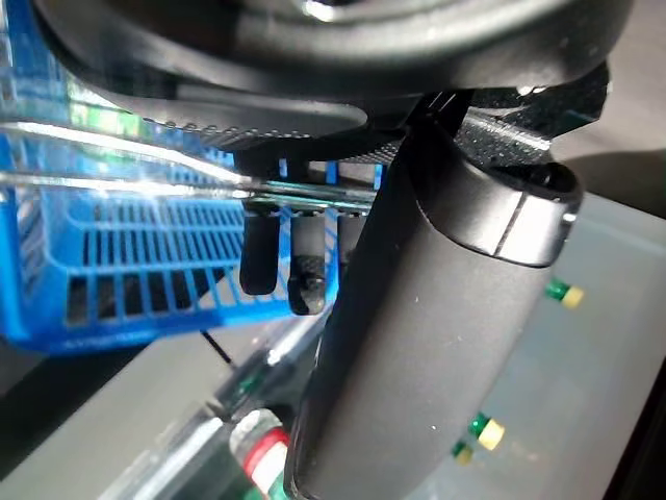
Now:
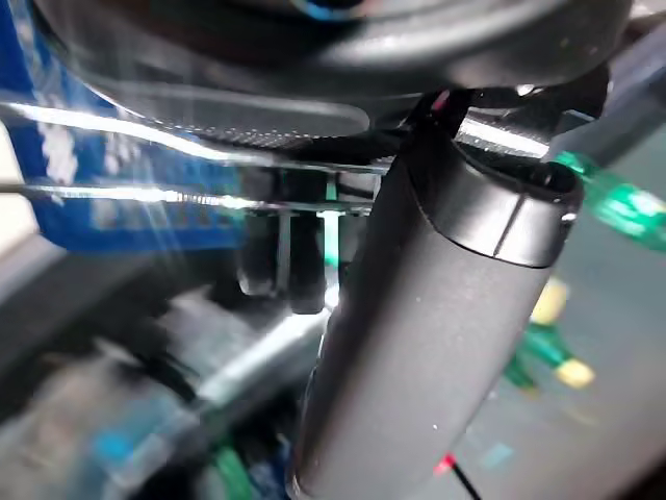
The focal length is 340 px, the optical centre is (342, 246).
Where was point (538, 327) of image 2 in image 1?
hidden
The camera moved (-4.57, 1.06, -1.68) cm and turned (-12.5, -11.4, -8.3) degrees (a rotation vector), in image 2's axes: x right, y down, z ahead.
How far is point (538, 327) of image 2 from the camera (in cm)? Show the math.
Match in image 1: hidden, so can't triangulate
Depth ≈ 44.8 cm
